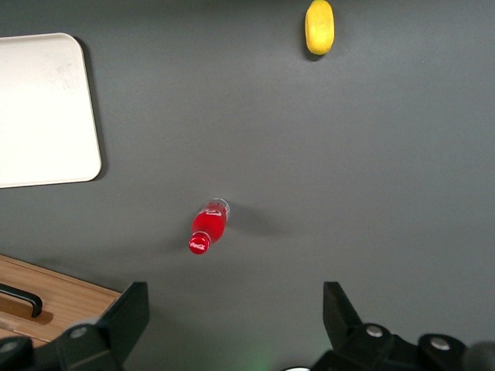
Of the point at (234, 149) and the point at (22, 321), the point at (22, 321) is higher.
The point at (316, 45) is 0.05 meters above the tabletop.
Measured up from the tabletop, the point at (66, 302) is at 0.07 meters.
